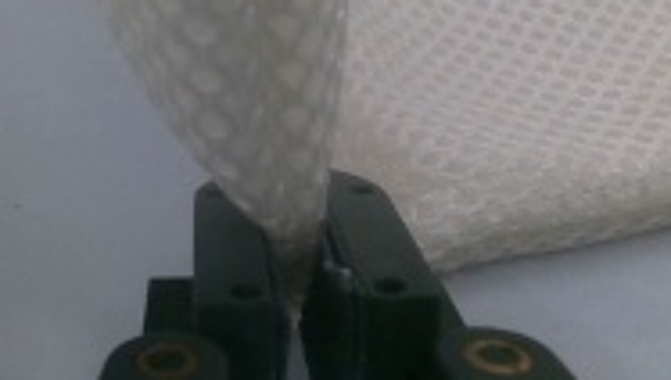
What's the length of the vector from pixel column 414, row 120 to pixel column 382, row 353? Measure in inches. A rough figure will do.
Just about 2 in.
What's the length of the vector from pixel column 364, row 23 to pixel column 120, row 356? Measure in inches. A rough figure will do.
Just about 4 in.
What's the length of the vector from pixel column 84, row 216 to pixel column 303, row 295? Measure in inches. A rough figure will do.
Just about 2 in.
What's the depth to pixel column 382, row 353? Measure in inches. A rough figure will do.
Estimated at 3 in.
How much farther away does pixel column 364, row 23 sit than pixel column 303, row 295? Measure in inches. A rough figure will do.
2 in more distance.
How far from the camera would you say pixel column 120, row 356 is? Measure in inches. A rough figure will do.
Looks like 3 in.
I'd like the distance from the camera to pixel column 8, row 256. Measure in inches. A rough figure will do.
That's 5 in.
